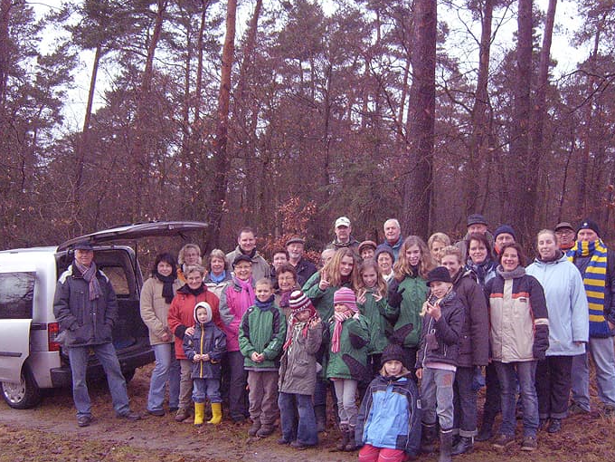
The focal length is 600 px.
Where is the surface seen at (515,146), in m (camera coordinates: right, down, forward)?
(4.68, -1.90, 13.76)

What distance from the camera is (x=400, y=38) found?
1759 centimetres

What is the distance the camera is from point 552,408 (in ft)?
20.1

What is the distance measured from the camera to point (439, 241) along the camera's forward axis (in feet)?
21.3

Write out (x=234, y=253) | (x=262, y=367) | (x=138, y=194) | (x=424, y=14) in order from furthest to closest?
(x=138, y=194), (x=424, y=14), (x=234, y=253), (x=262, y=367)

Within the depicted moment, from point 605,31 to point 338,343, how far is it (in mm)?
9305

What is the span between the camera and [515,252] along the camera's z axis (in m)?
5.77

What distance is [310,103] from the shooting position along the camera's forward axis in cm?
1958

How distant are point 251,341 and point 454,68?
14326mm

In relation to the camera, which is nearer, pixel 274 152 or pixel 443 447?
pixel 443 447

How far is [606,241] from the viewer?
26.2m

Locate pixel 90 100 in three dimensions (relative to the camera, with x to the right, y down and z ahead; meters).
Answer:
(-8.59, -5.18, 24.01)

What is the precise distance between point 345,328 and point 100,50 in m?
20.2

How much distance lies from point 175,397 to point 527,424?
4.03 meters

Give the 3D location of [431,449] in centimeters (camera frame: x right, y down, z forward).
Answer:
(117, 206, 567)

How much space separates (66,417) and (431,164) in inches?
269

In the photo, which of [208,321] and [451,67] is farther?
[451,67]

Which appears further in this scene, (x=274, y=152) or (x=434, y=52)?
(x=274, y=152)

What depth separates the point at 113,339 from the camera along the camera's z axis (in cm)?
777

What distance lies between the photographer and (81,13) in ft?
65.5

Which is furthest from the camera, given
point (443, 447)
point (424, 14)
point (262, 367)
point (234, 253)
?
point (424, 14)

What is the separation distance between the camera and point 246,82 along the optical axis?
608 inches

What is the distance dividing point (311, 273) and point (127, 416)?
2.76 m
